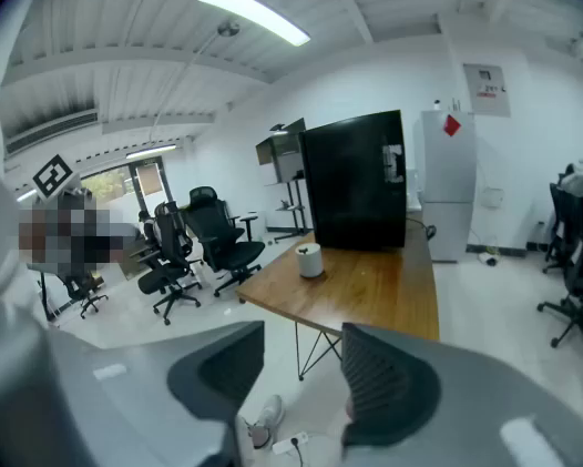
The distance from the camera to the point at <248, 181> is 134.4 in.
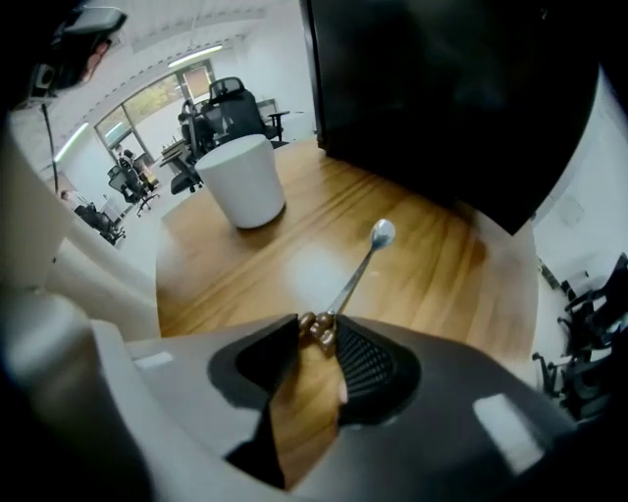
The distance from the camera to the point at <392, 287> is 4.7 in.
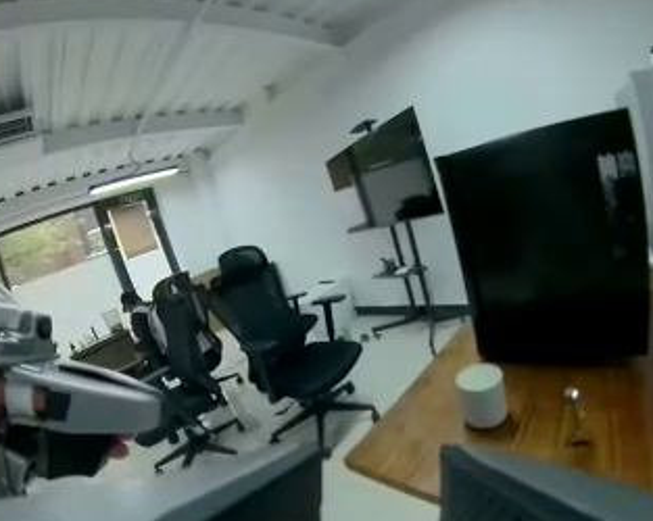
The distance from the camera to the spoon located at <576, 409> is 15.6 in.
